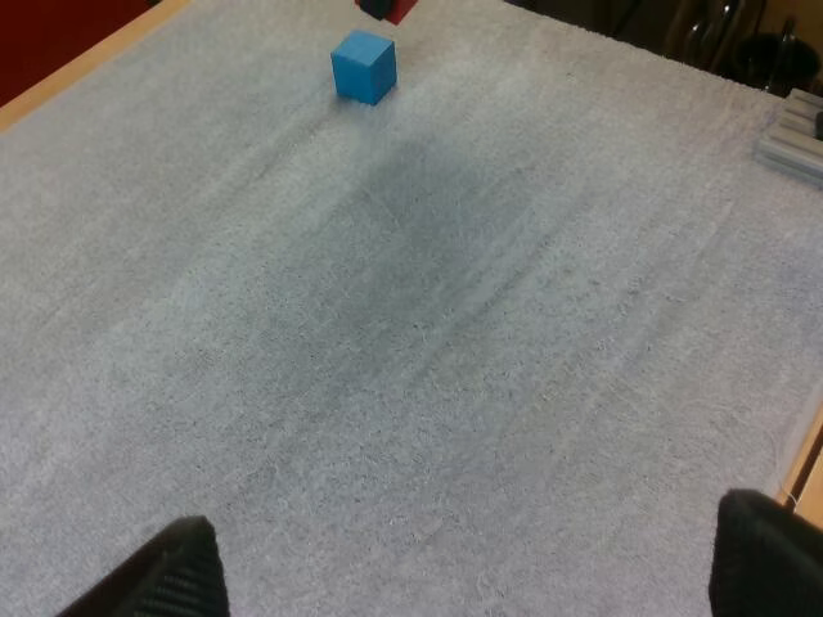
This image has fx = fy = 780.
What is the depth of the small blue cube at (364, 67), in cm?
69.7
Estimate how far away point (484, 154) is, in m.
0.641
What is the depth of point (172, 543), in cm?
8.8
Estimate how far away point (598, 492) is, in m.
0.464
